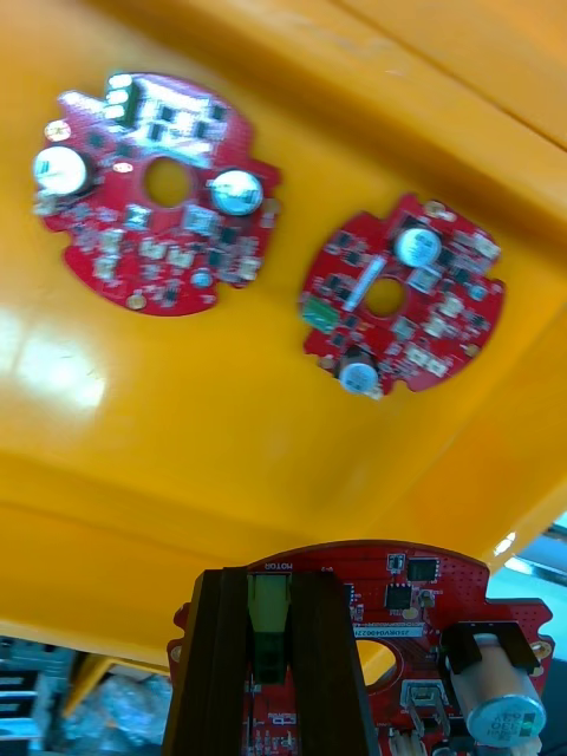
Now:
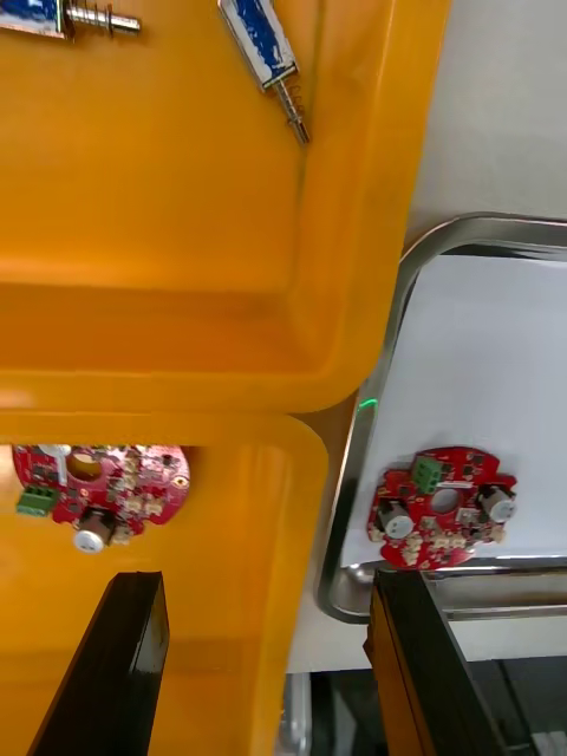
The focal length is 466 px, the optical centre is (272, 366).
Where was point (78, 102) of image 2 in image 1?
out of view
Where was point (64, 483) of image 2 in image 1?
[349, 308]
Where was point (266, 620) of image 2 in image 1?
[528, 516]
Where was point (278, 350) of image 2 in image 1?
out of view
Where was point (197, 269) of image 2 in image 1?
out of view
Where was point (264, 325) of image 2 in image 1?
out of view
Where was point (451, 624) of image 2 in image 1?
hidden
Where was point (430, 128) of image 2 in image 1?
out of view
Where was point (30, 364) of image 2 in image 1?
out of view
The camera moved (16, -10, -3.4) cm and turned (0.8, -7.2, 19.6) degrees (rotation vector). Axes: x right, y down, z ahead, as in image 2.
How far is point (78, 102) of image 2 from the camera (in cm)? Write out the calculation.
In image 1: out of view, so can't triangulate
Estimated depth ≈ 16.7 cm
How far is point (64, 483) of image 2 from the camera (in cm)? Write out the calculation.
In image 1: (349, 308)
Lens distortion: small
Corrected for the turn = (349, 308) rotated by (-0.8, 7.2, -19.6) degrees = (386, 280)
Shift in x = 386 - 64 = 322 px
Pixels from centre = 386 - 272 = 114 px
Depth = (focal length · move right - pixels from centre · move ahead) / shift = (466 · 16 - 114 · (-3.4)) / 322 = (7456 - (-387.6)) / 322 = 7843.6 / 322 = 24.4 cm
